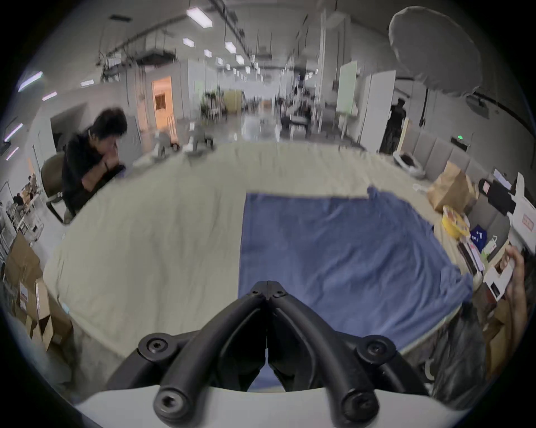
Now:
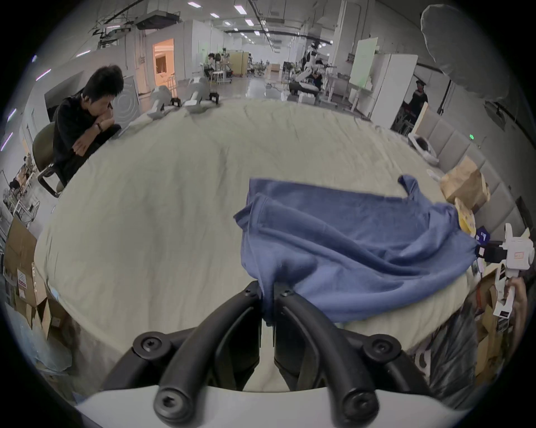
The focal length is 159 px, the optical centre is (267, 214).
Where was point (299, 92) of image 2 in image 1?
[290, 125]
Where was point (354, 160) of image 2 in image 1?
[334, 191]
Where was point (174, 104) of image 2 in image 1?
[173, 147]
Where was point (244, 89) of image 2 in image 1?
[239, 127]
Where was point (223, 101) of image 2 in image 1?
[217, 145]
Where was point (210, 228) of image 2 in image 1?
[206, 260]
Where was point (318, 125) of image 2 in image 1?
[303, 161]
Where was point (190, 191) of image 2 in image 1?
[189, 229]
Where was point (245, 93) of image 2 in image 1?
[240, 131]
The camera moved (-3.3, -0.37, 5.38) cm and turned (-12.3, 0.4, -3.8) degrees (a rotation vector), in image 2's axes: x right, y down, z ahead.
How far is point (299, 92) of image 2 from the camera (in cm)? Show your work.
Match in image 1: (290, 125)
Lens distortion: too large to triangulate
Depth by eye ≈ 282.9 cm
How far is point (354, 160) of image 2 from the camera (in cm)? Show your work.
Match in image 1: (334, 191)
Lens distortion: too large to triangulate
Depth by eye ≈ 41.9 cm
